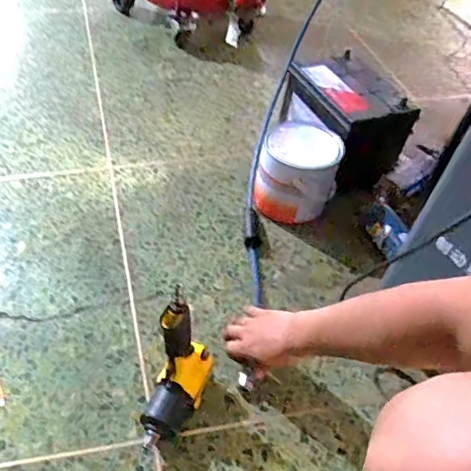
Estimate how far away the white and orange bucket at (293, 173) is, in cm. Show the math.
Edge pixels: (309, 123), (284, 224)
Physical size ≈ 21.9 cm
Apparent size = √((309 − 284)² + (224 − 123)²) = 104 px
Focal length ≈ 480 px
Distance from the camera = focal length × physical size ÷ apparent size = 480 × 21.9 ÷ 104 = 101.1 cm
